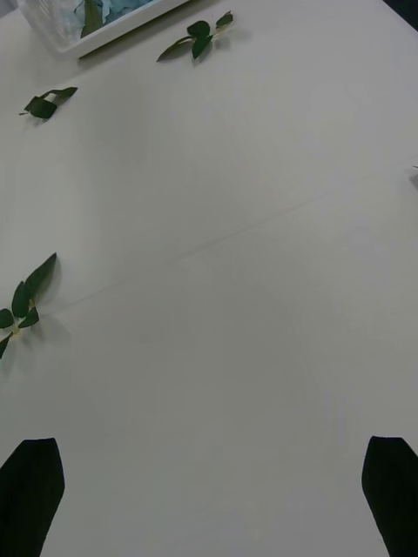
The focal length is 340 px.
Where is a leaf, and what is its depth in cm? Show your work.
Location: (21, 302)
Edge pixels: (19, 317), (22, 281)
Size in the image = sqrt((22 - 19)**2 + (317 - 281)**2) = 36 px
True size ~ 5.3 cm
Depth = focal length * true size / size in the image = 340 * 5.3 / 36 = 50.1 cm
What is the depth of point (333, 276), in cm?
36.6
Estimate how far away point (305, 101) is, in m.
0.472
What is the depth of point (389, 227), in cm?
36.9
